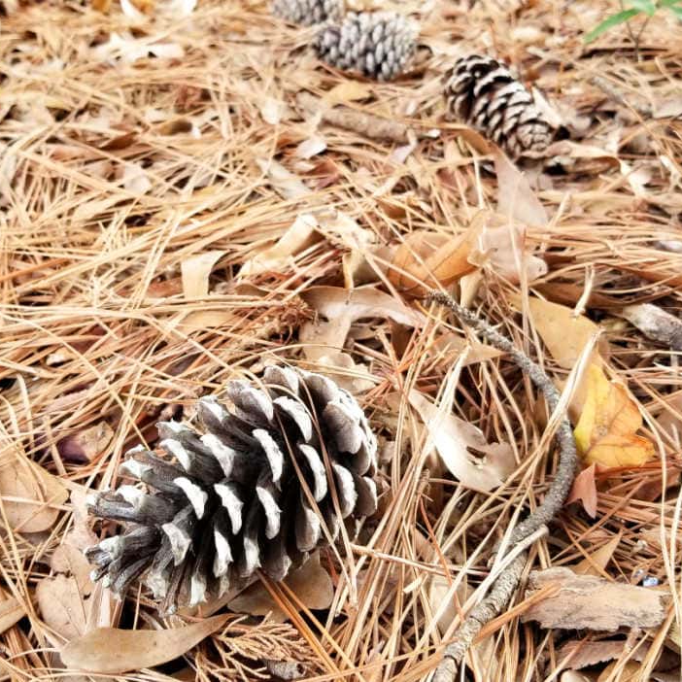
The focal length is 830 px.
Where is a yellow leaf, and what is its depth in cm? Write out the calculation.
Position in the image: (609, 424)
Endpoints: (591, 363), (623, 465)
Size in the image = √((623 − 591)² + (465 − 363)²) = 107 px
True size ≈ 3.5 cm
Depth = focal length × true size ÷ size in the image = 830 × 3.5 ÷ 107 = 27.1 cm
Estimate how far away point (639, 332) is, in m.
0.333
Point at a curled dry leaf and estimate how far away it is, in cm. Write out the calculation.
Position in the image: (136, 646)
Endpoints: (61, 658), (238, 617)
Size in the image = √((238 − 61)² + (658 − 617)²) = 182 px
True size ≈ 5.3 cm
Depth = focal length × true size ÷ size in the image = 830 × 5.3 ÷ 182 = 24.2 cm
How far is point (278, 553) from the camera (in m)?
0.251
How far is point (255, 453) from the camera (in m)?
0.255
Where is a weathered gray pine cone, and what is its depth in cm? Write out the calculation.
Position in the image: (239, 491)
Endpoints: (93, 575), (362, 415)
Size in the image = √((362 − 93)² + (575 − 415)²) = 313 px
True size ≈ 9.4 cm
Depth = focal length × true size ÷ size in the image = 830 × 9.4 ÷ 313 = 24.9 cm
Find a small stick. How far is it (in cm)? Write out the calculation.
Position in the image: (531, 517)
Endpoints: (452, 681), (521, 354)
Size in the image = √((521 − 452)² + (681 − 354)²) = 334 px
True size ≈ 10.7 cm
Depth = focal length × true size ÷ size in the image = 830 × 10.7 ÷ 334 = 26.6 cm
